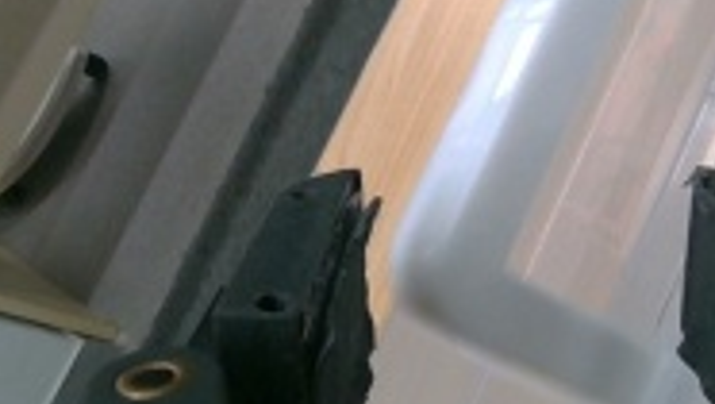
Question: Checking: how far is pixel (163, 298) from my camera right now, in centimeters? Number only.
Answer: 152.4

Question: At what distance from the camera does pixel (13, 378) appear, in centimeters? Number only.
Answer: 143.7

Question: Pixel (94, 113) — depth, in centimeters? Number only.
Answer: 189.6

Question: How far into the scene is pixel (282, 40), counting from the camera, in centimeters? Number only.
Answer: 158.7

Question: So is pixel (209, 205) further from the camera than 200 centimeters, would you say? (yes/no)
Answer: no

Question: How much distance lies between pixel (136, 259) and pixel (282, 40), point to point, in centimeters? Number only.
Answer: 49.3

